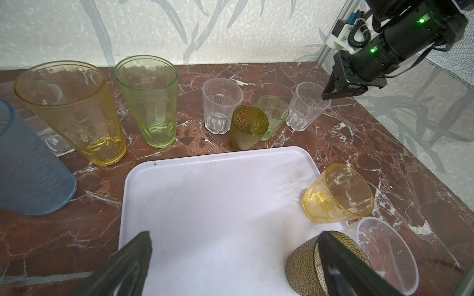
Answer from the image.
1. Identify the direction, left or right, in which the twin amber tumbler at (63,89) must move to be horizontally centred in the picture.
right
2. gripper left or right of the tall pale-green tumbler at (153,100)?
right
